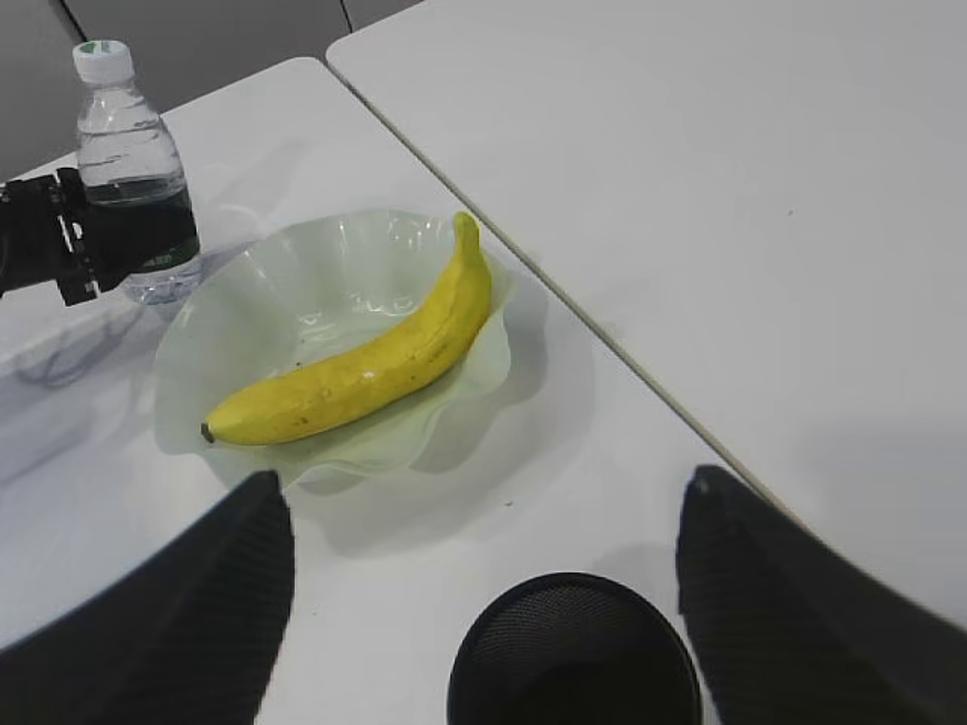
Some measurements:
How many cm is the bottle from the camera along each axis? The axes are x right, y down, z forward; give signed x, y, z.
(-22.7, -10.7, 47.5)
